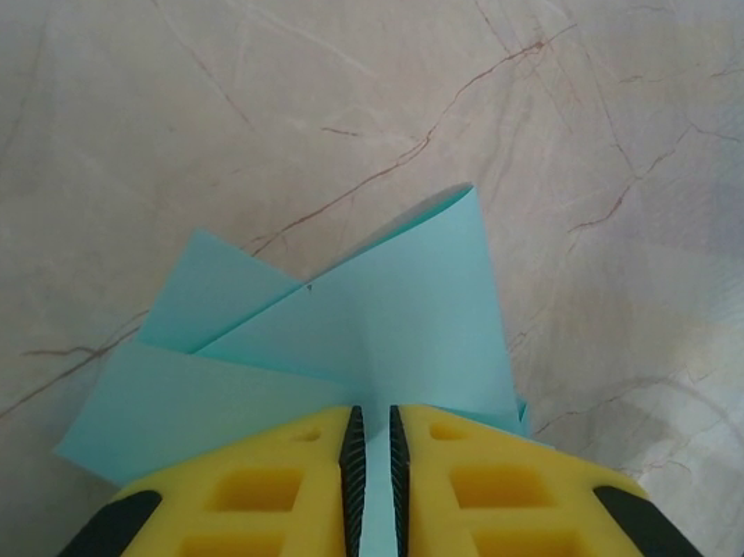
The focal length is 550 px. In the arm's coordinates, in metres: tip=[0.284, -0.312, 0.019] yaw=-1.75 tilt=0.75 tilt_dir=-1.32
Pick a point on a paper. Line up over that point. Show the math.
Paper: at (397, 327)
Going straight down, the gripper lands at: (367, 428)
Offset right in the image: about 0.006 m
Offset up in the image: about 0.016 m
Image right, in the arm's axes = (cos(yaw), sin(yaw)) = (cos(-1.75), sin(-1.75)) = (-0.178, -0.984)
Image up, in the arm's axes = (-sin(yaw), cos(yaw)) = (0.984, -0.178)
Move = offset right * image right + offset up * image up = 0.006 * (-0.178, -0.984) + 0.016 * (0.984, -0.178) = (0.015, -0.009) m
New position = tip + move = (0.284, -0.312) + (0.015, -0.009) = (0.299, -0.321) m
Distance to move = sqrt(0.015^2 + (-0.009)^2) = 0.017 m
Lined up before moving (within 0.02 m)? 0.017 < 0.02, so yes
